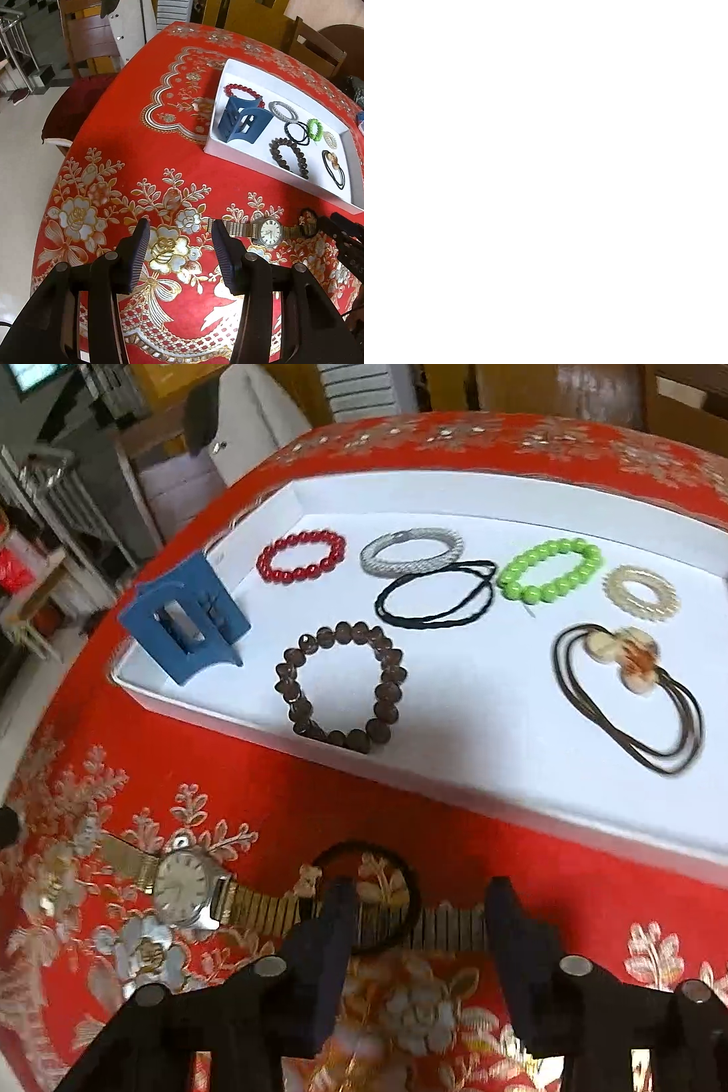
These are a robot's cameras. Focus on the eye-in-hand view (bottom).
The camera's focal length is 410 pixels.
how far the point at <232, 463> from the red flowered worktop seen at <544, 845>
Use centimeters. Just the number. 94.2
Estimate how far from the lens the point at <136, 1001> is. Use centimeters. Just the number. 6.0
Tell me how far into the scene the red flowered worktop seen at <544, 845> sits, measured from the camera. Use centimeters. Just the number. 13.1
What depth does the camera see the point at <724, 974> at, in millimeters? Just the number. 83
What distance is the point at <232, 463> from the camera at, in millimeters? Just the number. 732
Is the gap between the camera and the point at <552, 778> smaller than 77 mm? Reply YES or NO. NO
